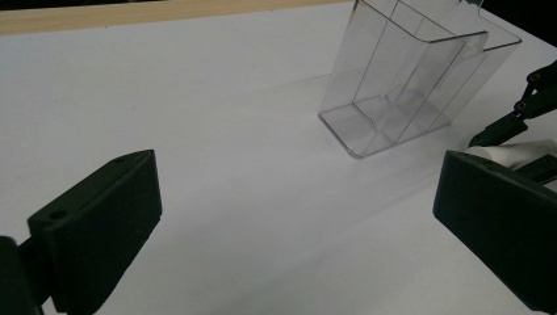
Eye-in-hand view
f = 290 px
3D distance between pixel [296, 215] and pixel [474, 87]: 18 centimeters.
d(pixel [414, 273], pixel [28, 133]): 28 centimeters.
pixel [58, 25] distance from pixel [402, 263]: 42 centimeters.
